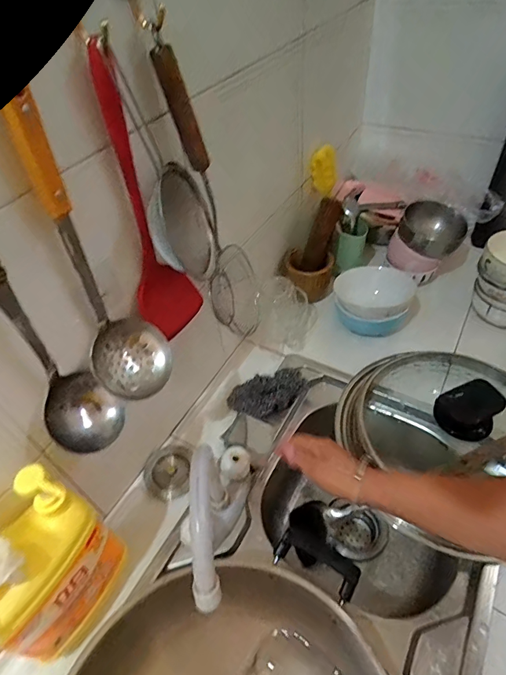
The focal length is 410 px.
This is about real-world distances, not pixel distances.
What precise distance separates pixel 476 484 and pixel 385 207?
692 millimetres

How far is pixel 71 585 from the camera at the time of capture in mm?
449

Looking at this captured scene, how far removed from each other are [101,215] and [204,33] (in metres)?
0.644

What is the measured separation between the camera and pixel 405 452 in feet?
2.412

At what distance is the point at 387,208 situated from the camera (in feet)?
3.074

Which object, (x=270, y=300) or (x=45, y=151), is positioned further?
(x=270, y=300)

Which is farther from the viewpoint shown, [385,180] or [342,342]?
[385,180]

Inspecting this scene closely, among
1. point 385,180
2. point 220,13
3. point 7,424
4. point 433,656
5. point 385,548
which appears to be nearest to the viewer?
point 7,424

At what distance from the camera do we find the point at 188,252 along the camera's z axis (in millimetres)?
531

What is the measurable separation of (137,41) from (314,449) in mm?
478

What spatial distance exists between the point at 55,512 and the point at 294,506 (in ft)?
1.435

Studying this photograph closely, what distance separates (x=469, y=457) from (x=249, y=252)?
0.679 m

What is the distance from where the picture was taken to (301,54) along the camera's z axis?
66.2 centimetres

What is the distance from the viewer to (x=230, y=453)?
58.3 cm

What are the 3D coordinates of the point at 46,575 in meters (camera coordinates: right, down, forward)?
(-0.206, 0.238, 0.413)

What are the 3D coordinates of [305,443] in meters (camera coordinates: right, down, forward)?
(0.068, 0.136, 0.535)

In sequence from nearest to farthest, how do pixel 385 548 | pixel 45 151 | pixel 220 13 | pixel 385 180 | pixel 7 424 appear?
pixel 45 151 < pixel 7 424 < pixel 385 548 < pixel 220 13 < pixel 385 180

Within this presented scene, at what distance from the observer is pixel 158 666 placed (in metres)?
0.578

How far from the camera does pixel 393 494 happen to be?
0.436 m

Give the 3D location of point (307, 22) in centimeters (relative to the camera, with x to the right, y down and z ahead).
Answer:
(8.7, -50.3, 66.0)

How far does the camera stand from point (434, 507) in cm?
41.7

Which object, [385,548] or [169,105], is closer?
[169,105]

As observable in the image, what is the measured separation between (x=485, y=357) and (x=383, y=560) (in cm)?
43.1
